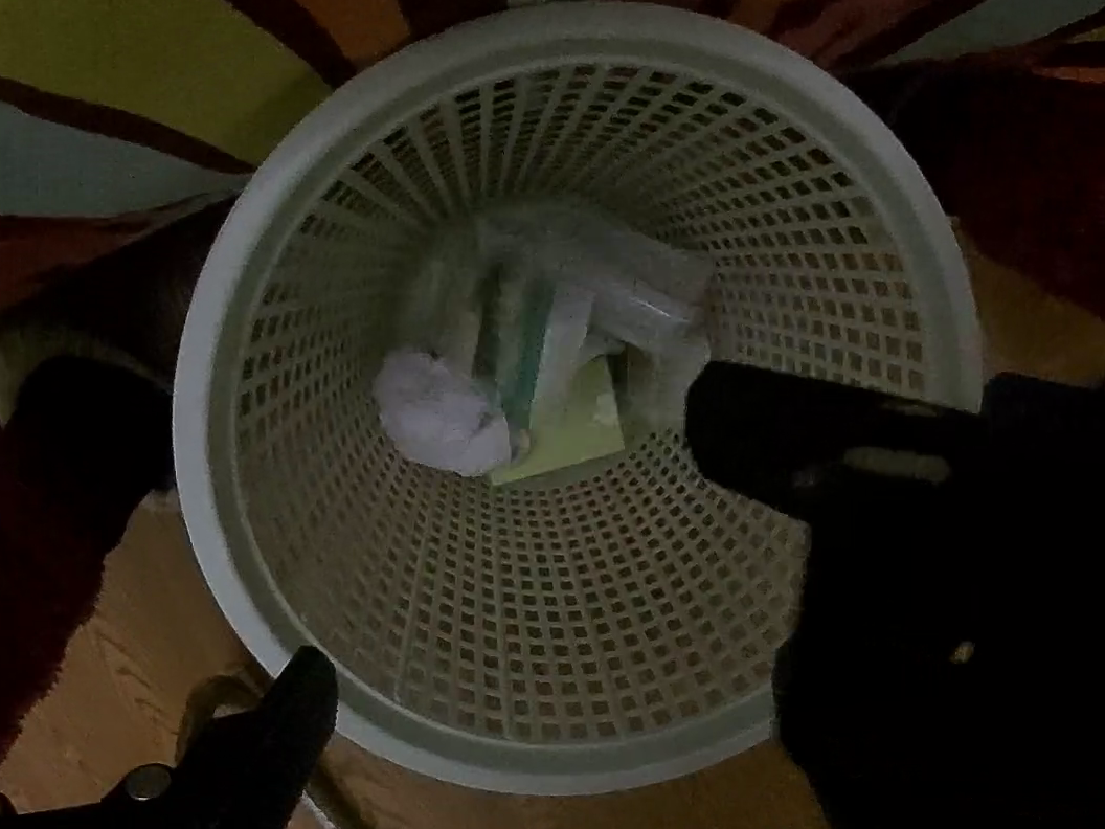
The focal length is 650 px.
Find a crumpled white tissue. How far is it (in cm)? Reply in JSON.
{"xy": [441, 420], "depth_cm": 29.8}
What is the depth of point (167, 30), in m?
0.07
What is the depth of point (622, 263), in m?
0.31
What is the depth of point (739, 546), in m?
0.28
